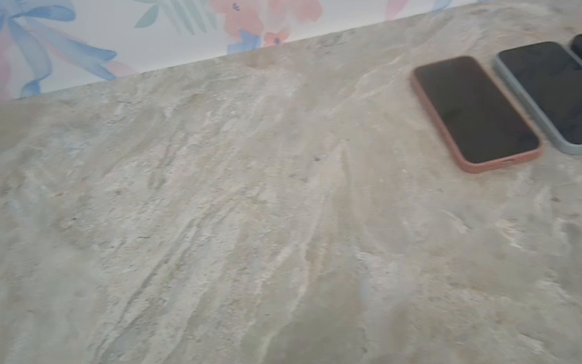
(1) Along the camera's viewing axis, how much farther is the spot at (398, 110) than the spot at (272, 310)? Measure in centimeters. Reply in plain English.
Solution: About 11.5 cm further away.
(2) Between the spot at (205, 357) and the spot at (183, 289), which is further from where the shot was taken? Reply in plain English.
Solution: Farther: the spot at (183, 289)
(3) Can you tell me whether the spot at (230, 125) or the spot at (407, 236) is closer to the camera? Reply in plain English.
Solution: The spot at (407, 236) is closest.
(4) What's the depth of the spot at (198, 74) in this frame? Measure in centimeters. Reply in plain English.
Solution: That's 49.0 cm.
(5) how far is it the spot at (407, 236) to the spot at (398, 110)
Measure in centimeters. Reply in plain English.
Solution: Roughly 14.9 cm in a straight line.
